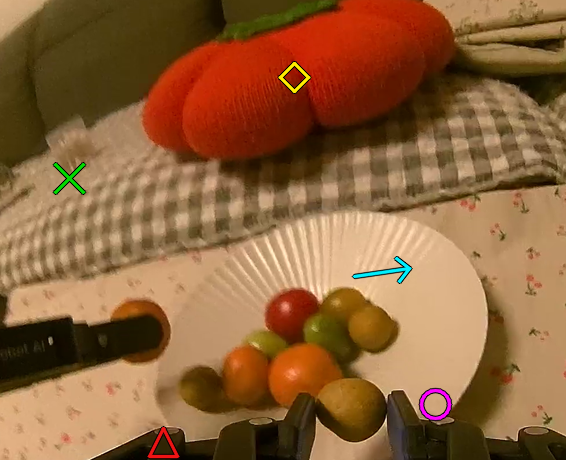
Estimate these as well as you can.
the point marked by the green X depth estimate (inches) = 25.0
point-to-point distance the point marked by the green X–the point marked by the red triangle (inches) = 25.7
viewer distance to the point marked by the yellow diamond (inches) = 14.6
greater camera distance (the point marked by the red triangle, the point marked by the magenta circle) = point marked by the magenta circle
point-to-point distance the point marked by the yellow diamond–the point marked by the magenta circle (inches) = 11.6
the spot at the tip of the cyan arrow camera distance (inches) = 11.1
